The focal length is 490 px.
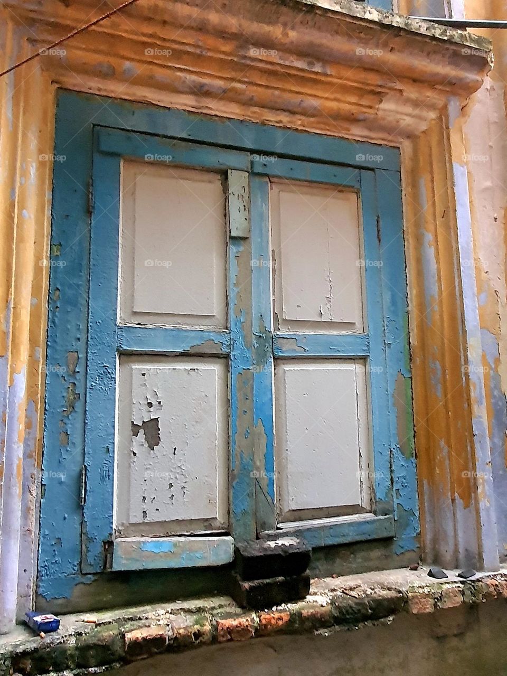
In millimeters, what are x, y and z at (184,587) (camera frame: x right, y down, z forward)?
(-221, 792, 1556)

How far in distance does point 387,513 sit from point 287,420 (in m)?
0.52

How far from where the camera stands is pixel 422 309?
6.52 feet

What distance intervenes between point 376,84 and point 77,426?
1.65 meters

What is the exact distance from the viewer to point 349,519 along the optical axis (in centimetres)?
177

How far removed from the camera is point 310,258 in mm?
1882

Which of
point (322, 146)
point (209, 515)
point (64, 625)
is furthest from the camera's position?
point (322, 146)

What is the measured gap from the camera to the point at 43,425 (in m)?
1.49

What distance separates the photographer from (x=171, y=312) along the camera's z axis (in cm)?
167

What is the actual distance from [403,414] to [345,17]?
1.47m

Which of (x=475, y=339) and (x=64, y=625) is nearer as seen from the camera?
(x=64, y=625)

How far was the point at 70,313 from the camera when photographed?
1.56 m

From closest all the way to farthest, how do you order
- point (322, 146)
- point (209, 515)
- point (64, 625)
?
point (64, 625) → point (209, 515) → point (322, 146)

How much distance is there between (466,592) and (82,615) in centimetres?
124

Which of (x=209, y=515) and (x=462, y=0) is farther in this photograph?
(x=462, y=0)

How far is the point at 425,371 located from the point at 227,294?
2.81 ft

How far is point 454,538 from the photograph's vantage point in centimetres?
180

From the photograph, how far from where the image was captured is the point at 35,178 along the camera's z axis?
1522 millimetres

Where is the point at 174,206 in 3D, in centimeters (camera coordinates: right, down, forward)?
(-28, -47, 174)

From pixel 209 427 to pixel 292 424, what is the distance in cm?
30

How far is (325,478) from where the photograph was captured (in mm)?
1768

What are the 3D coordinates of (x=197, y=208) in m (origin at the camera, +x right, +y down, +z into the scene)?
(-0.20, -0.47, 1.77)

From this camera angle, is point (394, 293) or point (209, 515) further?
point (394, 293)
